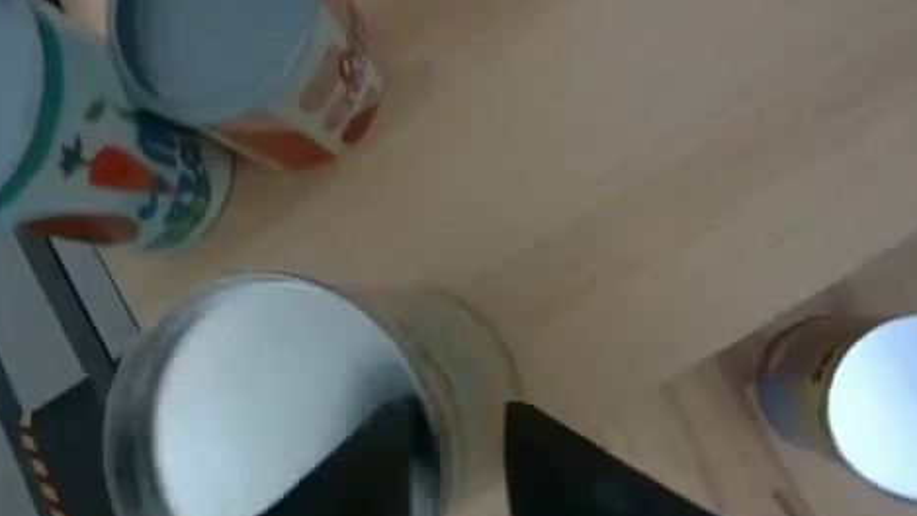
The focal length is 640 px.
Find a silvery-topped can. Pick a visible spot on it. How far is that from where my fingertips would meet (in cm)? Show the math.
Where the fingertips would meet: at (471, 435), depth ≈ 11.0 cm
Silvery-topped can: at (2, 141), depth ≈ 16.3 cm
Forward = object depth - fingertip depth = 16.3 - 11.0 = 5.3 cm
Right of the fingertips ≈ -11.6 cm
Down from the fingertips ≈ -6.6 cm
Distance = sqrt(forward^2 + right^2 + down^2) = sqrt(5.3^2 + (-11.6)^2 + (-6.6)^2) = 14.4 cm
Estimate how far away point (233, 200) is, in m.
0.229
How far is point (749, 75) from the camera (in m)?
0.183
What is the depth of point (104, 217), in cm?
18.9
